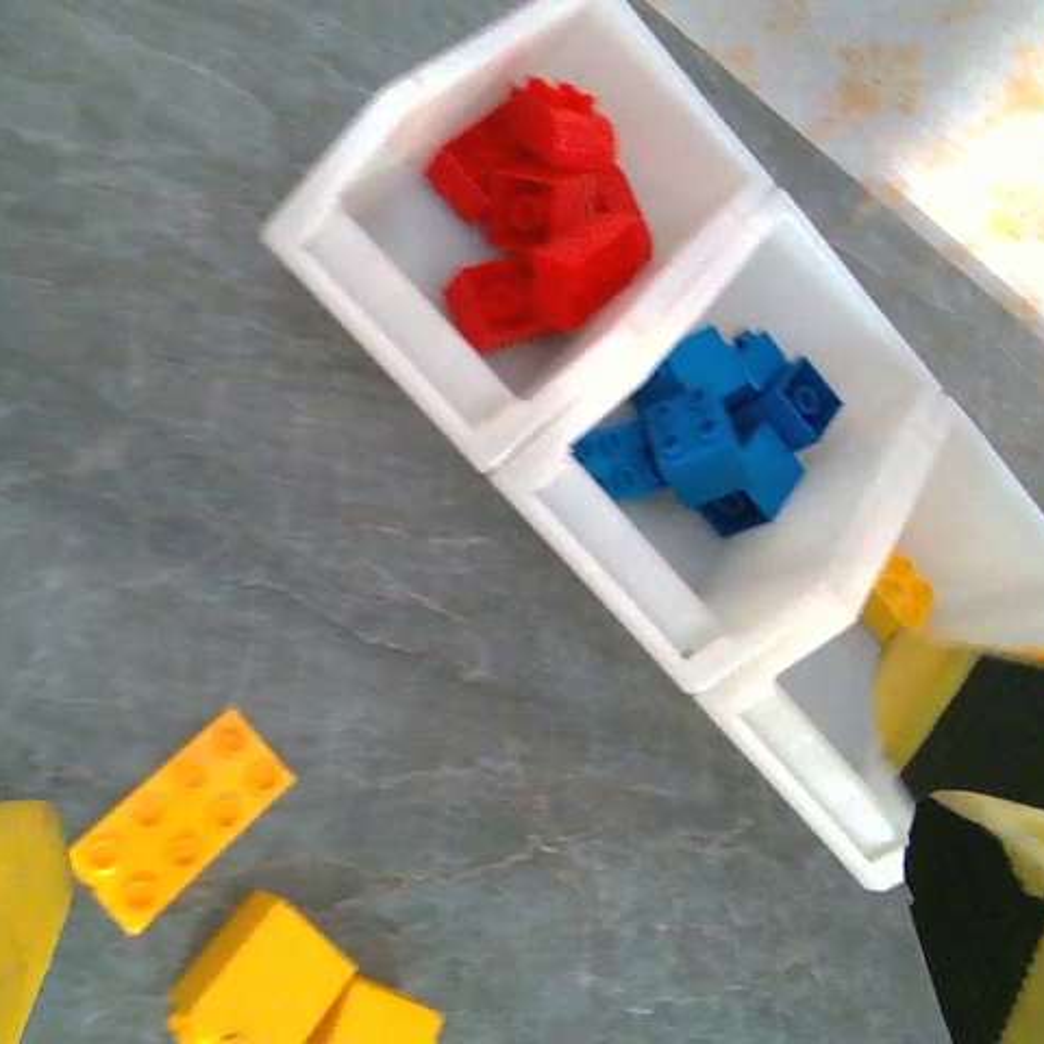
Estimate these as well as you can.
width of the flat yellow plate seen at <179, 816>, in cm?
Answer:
roughly 3.2 cm
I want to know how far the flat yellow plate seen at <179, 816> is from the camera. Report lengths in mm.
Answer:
Estimated at 259 mm.
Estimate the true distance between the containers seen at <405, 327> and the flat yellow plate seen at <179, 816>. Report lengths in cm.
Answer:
About 18.0 cm apart.
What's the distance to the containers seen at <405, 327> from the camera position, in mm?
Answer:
That's 310 mm.
